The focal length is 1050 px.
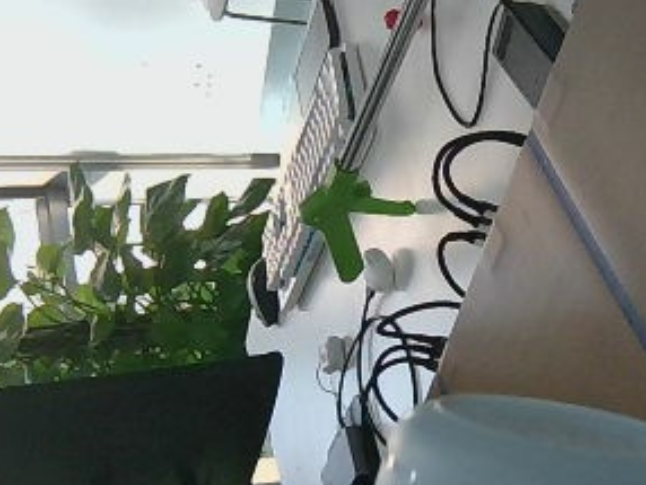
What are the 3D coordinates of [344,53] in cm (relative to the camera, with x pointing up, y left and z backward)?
(21.3, -2.5, -120.0)

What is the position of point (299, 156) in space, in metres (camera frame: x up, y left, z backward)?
(0.107, 0.029, -1.344)

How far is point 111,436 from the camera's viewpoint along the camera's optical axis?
3.416 feet

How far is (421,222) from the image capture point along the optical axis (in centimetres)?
104.3

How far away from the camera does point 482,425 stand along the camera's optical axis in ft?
0.518

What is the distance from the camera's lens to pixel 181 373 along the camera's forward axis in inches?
39.34

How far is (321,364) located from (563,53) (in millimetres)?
776

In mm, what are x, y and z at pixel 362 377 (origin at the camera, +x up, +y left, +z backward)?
(-159, -46, -1226)

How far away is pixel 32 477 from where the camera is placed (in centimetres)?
105.7

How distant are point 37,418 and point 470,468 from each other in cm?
88.8

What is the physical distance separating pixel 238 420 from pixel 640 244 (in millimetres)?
622

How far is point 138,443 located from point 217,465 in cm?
10.9

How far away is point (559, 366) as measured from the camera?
639 millimetres

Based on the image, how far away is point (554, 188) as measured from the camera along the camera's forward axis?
636 millimetres

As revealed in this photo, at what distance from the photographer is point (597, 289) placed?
592 millimetres

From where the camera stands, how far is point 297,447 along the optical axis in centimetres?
151.9
